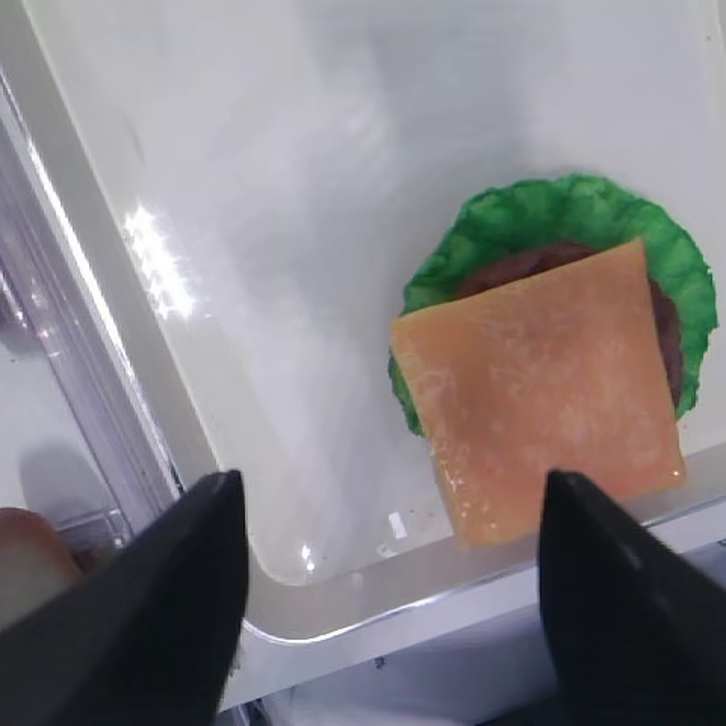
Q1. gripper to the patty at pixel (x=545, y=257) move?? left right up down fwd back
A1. 5.1 centimetres right / 0.4 centimetres up / 13.1 centimetres forward

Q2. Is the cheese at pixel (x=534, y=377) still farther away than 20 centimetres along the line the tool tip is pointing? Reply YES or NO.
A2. NO

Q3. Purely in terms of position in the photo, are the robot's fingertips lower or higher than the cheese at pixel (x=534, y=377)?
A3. lower

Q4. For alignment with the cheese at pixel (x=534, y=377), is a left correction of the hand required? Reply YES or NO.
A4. NO

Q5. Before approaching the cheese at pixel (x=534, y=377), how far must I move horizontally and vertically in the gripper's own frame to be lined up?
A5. 4.7 centimetres right / 3.3 centimetres down

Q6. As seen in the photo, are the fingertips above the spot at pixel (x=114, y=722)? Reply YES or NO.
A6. YES

